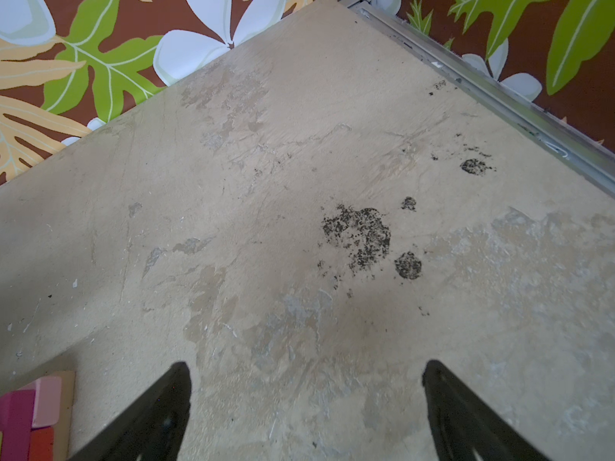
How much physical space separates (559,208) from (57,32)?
0.538 meters

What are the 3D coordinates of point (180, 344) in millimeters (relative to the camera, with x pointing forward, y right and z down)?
(202, -99, 83)

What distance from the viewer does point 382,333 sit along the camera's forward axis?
0.174 metres

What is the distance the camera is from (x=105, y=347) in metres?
0.215

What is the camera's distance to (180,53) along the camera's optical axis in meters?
0.379

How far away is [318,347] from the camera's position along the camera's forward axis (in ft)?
0.587

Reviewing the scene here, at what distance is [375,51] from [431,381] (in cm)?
32.0

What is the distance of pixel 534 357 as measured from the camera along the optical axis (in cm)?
15.1

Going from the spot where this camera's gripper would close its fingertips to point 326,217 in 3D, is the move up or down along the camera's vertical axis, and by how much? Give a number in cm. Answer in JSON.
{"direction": "up", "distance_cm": 6.0}

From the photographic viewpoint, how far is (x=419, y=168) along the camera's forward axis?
219 millimetres

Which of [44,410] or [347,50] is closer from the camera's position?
[44,410]

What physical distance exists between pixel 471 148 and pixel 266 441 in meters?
0.253

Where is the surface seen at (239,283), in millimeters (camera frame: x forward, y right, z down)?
(213, -56, 41)

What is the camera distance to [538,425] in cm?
13.9

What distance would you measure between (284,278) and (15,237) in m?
0.345

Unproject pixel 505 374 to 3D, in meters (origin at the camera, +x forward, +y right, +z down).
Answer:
(0.151, 0.114, 0.078)

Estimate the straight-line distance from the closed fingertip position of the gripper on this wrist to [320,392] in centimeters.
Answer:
8.7

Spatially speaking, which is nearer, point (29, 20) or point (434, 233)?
point (434, 233)

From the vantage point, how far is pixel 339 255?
203 millimetres

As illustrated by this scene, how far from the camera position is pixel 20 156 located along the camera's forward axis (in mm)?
383

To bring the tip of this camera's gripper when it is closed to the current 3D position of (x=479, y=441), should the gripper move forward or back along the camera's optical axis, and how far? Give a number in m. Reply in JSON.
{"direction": "back", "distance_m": 0.030}

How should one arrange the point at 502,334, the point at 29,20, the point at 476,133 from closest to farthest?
the point at 502,334 → the point at 476,133 → the point at 29,20

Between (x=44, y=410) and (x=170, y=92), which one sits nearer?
(x=44, y=410)

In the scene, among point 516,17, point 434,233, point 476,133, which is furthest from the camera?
point 516,17

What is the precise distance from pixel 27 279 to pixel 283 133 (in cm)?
30.6

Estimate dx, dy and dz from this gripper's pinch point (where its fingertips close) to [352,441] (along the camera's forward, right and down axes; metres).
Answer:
(0.059, 0.029, 0.066)

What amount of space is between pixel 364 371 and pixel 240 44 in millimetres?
417
